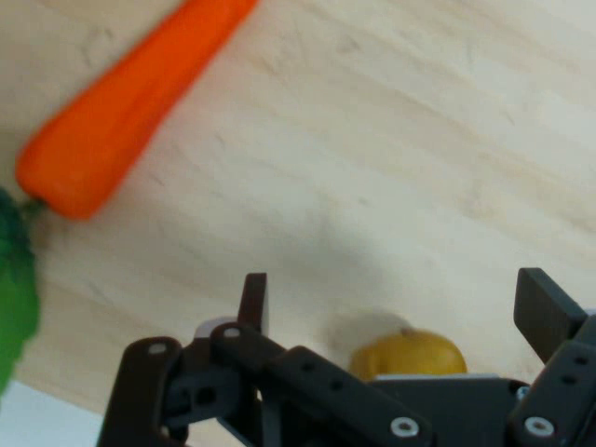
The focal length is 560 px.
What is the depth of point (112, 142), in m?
0.248
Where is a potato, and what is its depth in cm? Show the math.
Location: (407, 354)
Edges: (351, 357), (458, 349)
Apparent size = √((458 - 351)² + (357 - 349)²) = 107 px
Physical size ≈ 4.8 cm
Depth = focal length · physical size / apparent size = 560 · 4.8 / 107 = 25.1 cm
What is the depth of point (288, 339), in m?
0.279
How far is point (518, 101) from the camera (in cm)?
33.3
